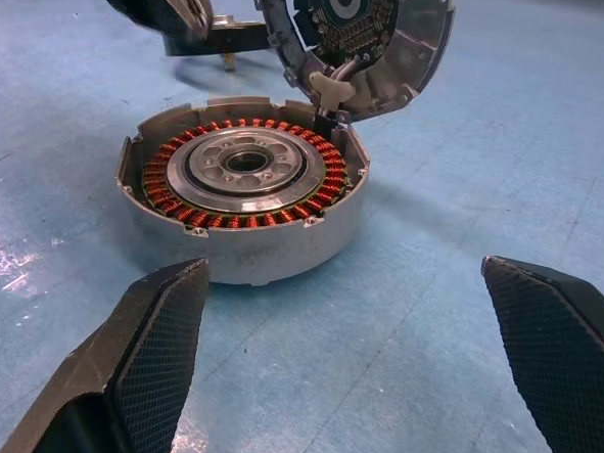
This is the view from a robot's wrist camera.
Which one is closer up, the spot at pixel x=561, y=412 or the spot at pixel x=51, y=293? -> The spot at pixel x=561, y=412.
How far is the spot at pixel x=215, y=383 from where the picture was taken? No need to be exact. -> 126 millimeters.
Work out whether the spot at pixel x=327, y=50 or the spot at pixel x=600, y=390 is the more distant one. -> The spot at pixel x=327, y=50.
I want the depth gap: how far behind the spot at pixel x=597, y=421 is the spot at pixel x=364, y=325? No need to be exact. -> 77 millimeters.
